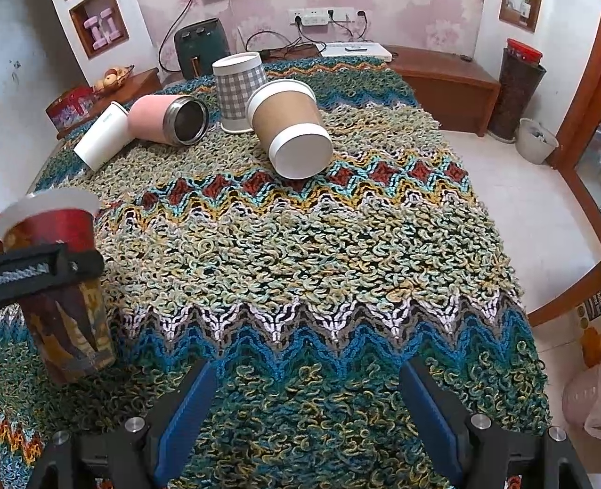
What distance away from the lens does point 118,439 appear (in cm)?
5.6

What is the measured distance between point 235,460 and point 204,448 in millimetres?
23

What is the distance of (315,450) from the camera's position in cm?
13.9

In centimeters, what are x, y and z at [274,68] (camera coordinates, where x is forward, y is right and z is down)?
(43.5, -4.6, -30.6)

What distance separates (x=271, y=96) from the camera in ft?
0.78

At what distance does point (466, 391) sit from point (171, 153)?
0.37 metres

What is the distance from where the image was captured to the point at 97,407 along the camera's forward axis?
15.8 centimetres

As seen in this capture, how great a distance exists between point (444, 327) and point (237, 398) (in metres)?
0.14

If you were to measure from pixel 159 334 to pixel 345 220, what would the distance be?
167mm

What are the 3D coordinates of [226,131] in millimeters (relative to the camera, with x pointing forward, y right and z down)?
(316, -85, -133)

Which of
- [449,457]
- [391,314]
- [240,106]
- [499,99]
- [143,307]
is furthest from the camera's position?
[499,99]

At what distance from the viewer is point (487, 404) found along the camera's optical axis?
0.452 feet

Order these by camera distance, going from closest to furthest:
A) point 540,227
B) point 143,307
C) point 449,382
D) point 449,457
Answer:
1. point 449,457
2. point 449,382
3. point 143,307
4. point 540,227

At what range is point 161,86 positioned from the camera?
125.3cm

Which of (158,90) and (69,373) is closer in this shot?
(69,373)

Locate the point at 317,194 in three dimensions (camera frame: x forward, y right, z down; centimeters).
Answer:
(24.9, 1.4, -4.3)

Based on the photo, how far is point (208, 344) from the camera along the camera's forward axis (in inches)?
7.25

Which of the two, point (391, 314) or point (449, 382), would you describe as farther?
point (391, 314)

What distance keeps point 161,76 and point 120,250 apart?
5.038ft

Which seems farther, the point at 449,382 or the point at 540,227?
the point at 540,227

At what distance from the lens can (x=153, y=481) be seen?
0.05 m

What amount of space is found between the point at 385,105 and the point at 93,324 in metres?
0.38

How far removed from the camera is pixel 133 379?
17.1cm
